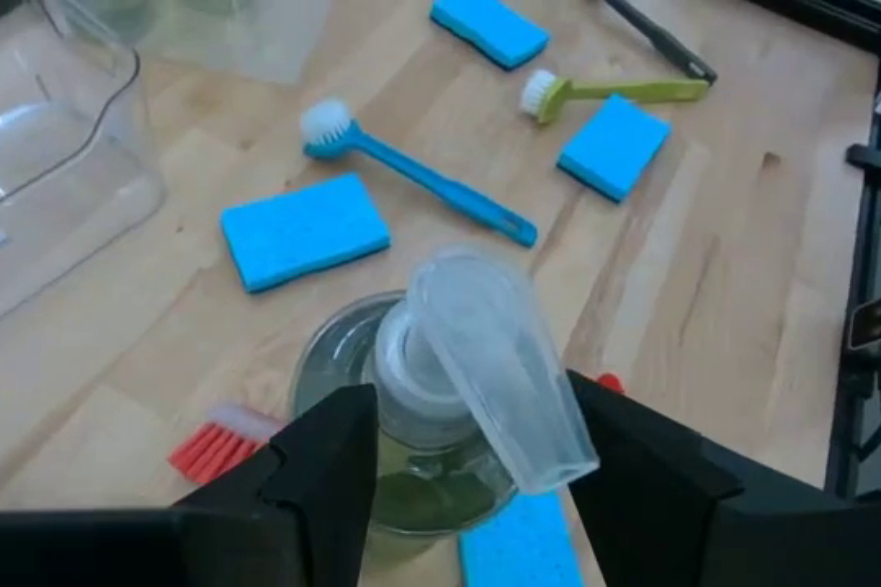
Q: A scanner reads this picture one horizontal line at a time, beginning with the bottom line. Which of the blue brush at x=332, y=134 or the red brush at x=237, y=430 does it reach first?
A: The red brush.
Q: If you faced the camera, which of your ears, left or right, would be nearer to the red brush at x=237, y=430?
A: Right.
